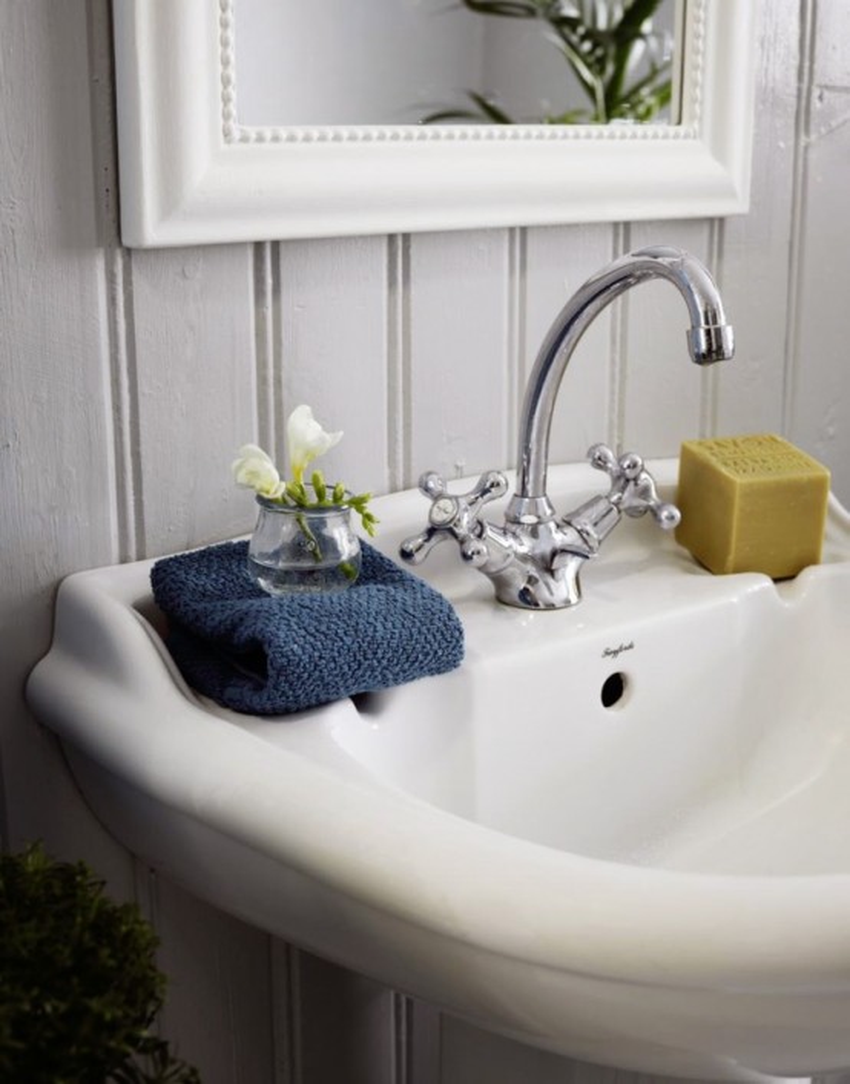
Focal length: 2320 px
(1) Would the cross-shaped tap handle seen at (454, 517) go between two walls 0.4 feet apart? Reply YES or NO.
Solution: YES.
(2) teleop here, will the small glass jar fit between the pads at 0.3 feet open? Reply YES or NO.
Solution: YES.
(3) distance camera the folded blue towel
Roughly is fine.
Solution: 4 feet.
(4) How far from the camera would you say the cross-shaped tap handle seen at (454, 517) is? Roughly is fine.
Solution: 4 feet.
